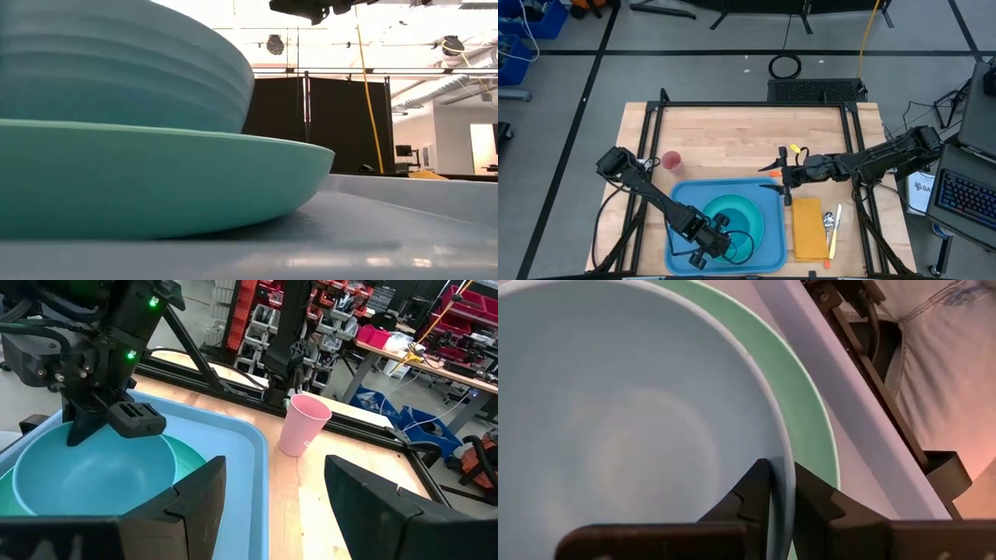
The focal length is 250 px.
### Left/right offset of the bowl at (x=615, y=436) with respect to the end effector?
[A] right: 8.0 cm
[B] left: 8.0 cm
[B] left: 8.0 cm

